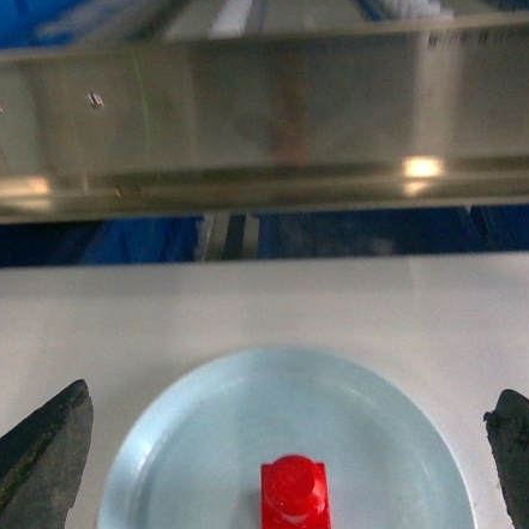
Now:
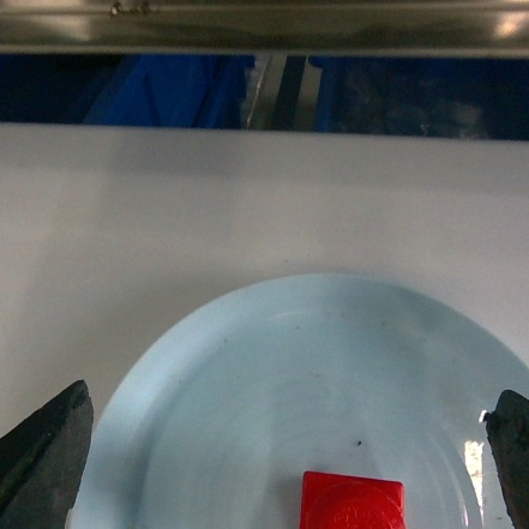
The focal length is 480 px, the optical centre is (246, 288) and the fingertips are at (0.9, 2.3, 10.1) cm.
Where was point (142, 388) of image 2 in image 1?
[142, 440]
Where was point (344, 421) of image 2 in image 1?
[289, 447]
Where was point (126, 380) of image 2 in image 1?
[130, 436]
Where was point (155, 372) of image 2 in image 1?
[150, 428]
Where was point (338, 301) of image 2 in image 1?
[278, 367]
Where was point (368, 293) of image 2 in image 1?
[298, 359]
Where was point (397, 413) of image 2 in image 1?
[324, 438]
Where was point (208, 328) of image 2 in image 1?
[187, 393]
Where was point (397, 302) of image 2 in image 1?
[317, 363]
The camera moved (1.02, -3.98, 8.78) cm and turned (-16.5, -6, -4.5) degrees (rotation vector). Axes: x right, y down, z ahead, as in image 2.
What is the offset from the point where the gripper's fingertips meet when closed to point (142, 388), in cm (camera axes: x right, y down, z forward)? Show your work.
In image 1: (142, 440)
Lens distortion: small
With the camera's turn undone = (142, 440) rotated by (16.5, 6, 4.5) degrees = (192, 290)
Shift in y = 290 - 388 = -98 px
Pixels from centre = 290 - 288 = 2 px
Depth = (focal length * move down - pixels from centre * move ahead) / shift = (480 * (-3.98) - 2 * 8.78) / (-98) = (-1910.4 - 17.56) / (-98) = -1927.96 / (-98) = 19.7 cm
Right of the camera = (x - centre x) * depth / focal length = (142 - 246) * 19.7 / 480 = -4.3 cm
Down from the camera = (y - centre y) * depth / focal length = (388 - 288) * 19.7 / 480 = 4.1 cm
Offset = (right, down, depth) - fingertips = (-4.3, 4.1, 19.7) - (0.9, 2.3, 10.1) = (-5.2, 1.8, 9.6) cm
If I closed now, would that point be between the fingertips? no
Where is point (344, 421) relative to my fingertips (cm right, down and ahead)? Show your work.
In image 1: (289, 447)
Lens distortion: small
With the camera's turn undone = (289, 447) rotated by (16.5, 6, 4.5) degrees = (330, 309)
Shift in y = 309 - 421 = -112 px
Pixels from centre = 309 - 288 = 21 px
Depth = (focal length * move down - pixels from centre * move ahead) / shift = (480 * (-3.98) - 21 * 8.78) / (-112) = (-1910.4 - 184.38) / (-112) = -2094.78 / (-112) = 18.7 cm
Right of the camera = (x - centre x) * depth / focal length = (344 - 246) * 18.7 / 480 = 3.8 cm
Down from the camera = (y - centre y) * depth / focal length = (421 - 288) * 18.7 / 480 = 5.2 cm
Offset = (right, down, depth) - fingertips = (3.8, 5.2, 18.7) - (0.9, 2.3, 10.1) = (2.9, 2.9, 8.6) cm
If I closed now, would that point be between the fingertips? no
